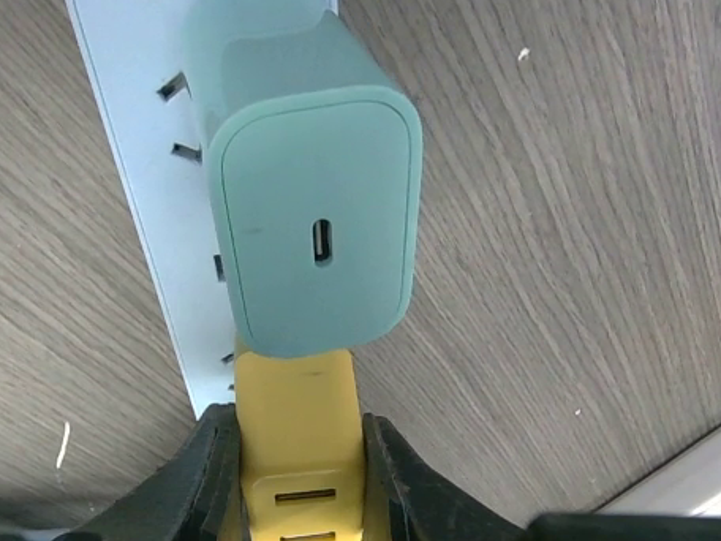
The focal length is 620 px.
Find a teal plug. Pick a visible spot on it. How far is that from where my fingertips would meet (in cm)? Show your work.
Where the fingertips would meet: at (303, 424), depth ≈ 14.9 cm
Teal plug: at (310, 146), depth ≈ 8.3 cm
Forward = object depth − fingertip depth = 8.3 − 14.9 = -6.6 cm
Right of the fingertips ≈ 0.2 cm
Down from the fingertips ≈ -4.5 cm
Distance = √(forward² + right² + down²) = √((-6.6)² + 0.2² + (-4.5)²) = 8.0 cm
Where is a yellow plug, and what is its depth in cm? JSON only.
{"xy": [296, 404], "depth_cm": 12.7}
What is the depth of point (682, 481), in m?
0.296
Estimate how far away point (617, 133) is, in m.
0.178
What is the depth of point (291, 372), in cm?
12.9
